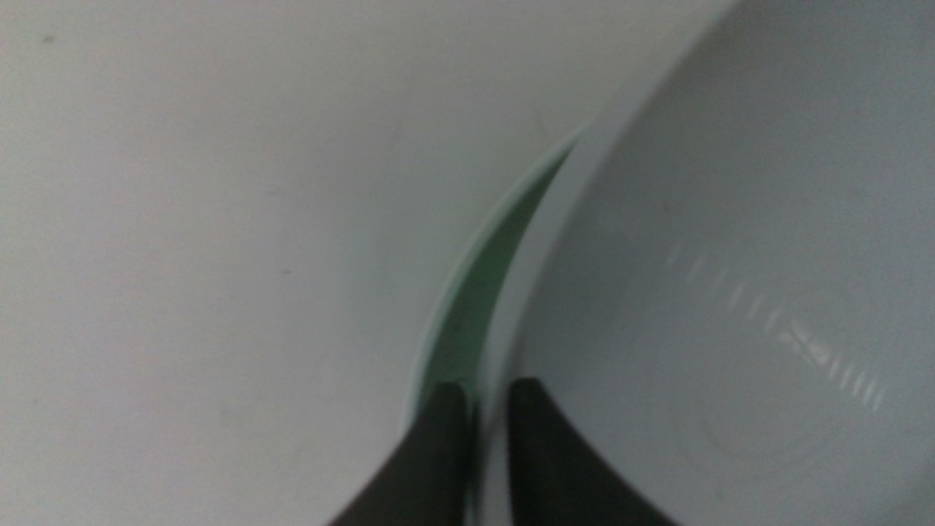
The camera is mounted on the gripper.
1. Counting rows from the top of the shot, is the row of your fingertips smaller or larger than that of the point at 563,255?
Larger
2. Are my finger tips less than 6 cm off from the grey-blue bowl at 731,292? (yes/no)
No
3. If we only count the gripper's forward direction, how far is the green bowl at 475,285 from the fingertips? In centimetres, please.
5.3 cm
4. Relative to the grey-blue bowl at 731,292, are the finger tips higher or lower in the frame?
Lower
